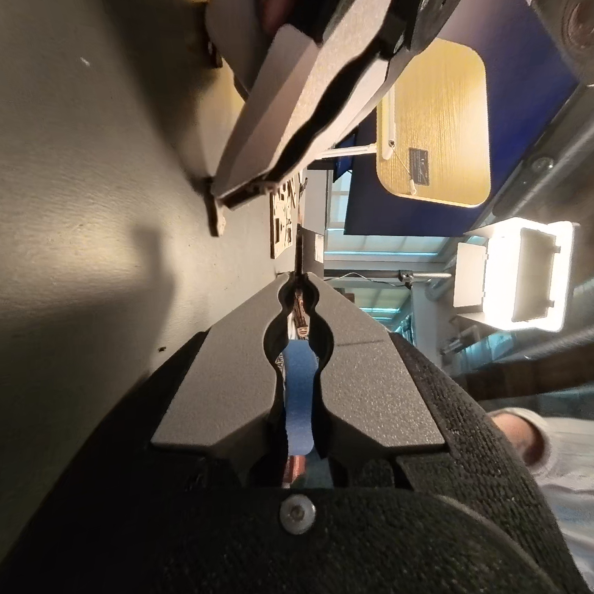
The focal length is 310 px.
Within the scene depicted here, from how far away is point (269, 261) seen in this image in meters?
0.299

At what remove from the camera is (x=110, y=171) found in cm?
7.4

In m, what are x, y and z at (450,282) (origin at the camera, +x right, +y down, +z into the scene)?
(2.469, -0.230, 4.905)

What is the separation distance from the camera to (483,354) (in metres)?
3.771

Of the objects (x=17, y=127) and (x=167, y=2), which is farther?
(x=167, y=2)

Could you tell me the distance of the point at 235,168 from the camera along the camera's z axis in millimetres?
122

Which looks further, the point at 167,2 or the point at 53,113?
the point at 167,2

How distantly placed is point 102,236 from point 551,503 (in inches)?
32.36

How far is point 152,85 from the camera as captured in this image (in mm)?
91

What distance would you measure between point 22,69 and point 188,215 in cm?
6.5

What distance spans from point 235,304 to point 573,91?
6.715 feet

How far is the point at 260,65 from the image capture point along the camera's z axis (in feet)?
0.379

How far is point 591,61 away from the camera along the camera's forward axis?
12.0 cm

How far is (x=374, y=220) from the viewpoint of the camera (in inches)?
90.60

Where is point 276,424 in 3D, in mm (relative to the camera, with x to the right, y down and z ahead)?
(-5, 32, 75)

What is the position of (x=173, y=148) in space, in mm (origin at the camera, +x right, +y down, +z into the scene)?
(-42, -50, 104)

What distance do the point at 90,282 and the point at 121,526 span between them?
4.8cm

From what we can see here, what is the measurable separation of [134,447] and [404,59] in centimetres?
20.1

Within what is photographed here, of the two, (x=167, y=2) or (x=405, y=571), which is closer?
(x=405, y=571)

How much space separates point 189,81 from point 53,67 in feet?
0.223

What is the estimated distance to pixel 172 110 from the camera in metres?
0.103
